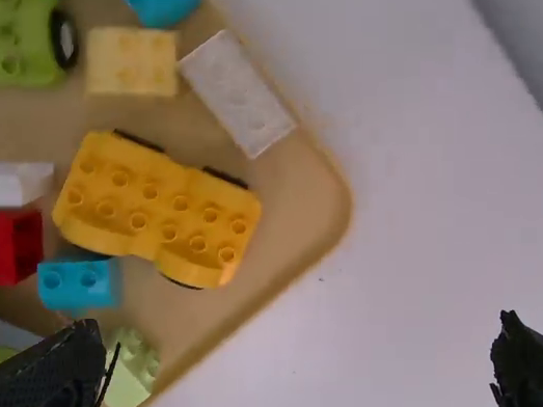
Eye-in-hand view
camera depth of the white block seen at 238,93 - 22 cm
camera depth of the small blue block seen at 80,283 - 20 cm
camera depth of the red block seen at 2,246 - 20 cm
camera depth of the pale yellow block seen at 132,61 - 21 cm
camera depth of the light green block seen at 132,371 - 21 cm
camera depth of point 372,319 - 26 cm
